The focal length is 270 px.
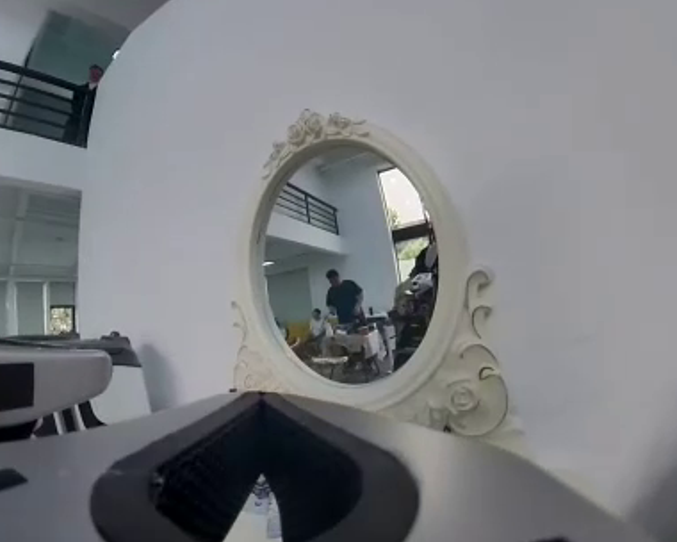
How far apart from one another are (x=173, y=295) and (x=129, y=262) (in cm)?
44.8

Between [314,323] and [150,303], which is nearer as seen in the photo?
[314,323]

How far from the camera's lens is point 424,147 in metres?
0.523

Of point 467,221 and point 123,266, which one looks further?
point 123,266

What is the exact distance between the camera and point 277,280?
2.249 feet

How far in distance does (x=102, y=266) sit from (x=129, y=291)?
1.556 feet

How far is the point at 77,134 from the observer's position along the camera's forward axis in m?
1.548

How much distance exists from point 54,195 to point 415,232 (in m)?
2.767

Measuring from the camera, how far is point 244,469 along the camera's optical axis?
0.281ft

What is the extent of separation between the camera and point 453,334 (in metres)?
0.489

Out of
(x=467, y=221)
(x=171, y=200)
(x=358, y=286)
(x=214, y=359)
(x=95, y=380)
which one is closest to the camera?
(x=95, y=380)

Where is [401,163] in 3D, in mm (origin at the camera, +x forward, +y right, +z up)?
(533, 132, 213)

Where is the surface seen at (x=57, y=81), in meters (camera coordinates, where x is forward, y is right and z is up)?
(1.332, -2.537, 1.903)

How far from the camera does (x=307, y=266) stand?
0.654 meters

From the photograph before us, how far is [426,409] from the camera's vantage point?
49.2 centimetres

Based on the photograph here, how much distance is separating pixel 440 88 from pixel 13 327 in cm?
597.8

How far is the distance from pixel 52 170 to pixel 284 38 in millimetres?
2198

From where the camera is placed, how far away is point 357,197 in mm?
600

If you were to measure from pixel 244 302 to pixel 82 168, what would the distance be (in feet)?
7.517

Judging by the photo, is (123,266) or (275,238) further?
(123,266)

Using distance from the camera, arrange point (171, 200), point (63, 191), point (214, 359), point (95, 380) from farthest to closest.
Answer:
point (63, 191)
point (171, 200)
point (214, 359)
point (95, 380)

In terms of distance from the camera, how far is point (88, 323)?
4.260 ft

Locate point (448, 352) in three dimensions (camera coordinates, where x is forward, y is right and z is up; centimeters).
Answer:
(48.9, 20.2, -14.4)
